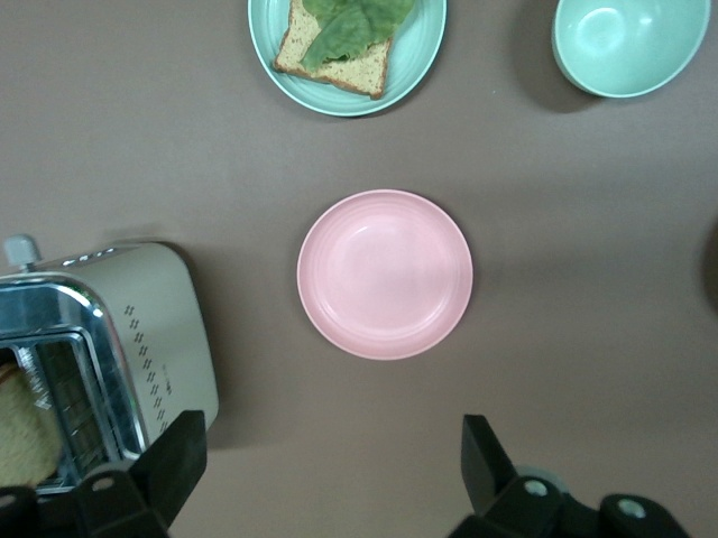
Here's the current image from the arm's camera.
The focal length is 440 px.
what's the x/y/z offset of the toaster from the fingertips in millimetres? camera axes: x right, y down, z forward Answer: (-211, 9, 199)
